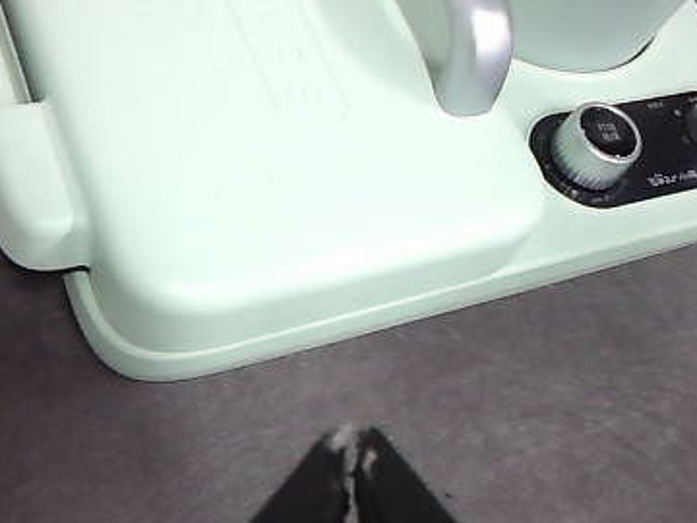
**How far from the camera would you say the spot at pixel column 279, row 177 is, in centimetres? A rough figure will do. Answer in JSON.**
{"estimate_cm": 29}

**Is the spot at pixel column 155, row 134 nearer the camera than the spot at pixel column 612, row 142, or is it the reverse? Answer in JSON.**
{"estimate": "spot at pixel column 155, row 134"}

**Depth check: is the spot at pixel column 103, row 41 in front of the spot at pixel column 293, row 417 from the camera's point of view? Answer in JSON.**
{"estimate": true}

